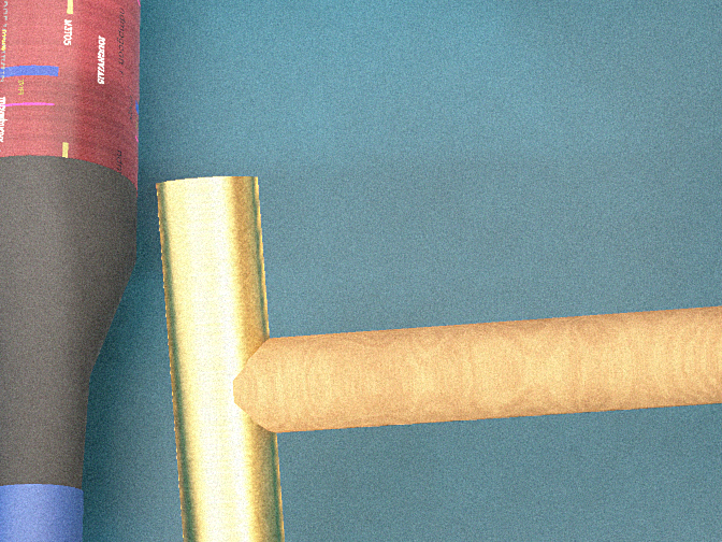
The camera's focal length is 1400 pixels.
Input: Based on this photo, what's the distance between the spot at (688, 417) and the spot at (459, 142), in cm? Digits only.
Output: 12
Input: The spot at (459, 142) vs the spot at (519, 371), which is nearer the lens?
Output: spot at (519, 371)
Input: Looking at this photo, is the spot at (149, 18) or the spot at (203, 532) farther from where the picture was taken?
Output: spot at (149, 18)
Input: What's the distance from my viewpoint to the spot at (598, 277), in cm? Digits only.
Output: 46
